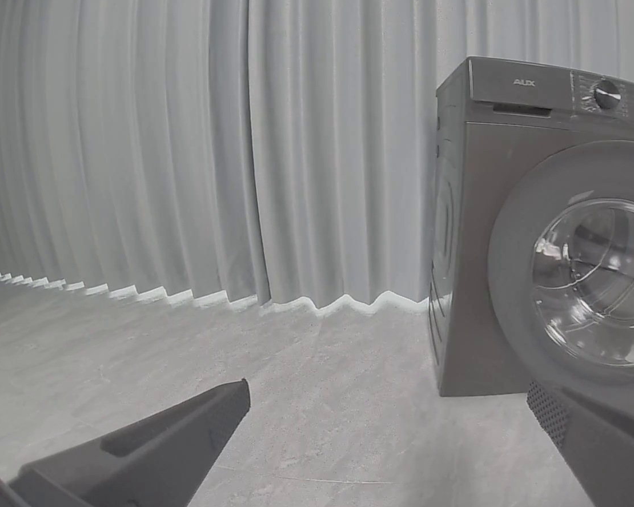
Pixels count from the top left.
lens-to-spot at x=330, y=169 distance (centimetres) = 109.6
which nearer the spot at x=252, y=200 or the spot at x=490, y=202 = spot at x=490, y=202
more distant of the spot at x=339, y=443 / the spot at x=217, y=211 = spot at x=217, y=211
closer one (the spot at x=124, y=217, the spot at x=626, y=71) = spot at x=626, y=71
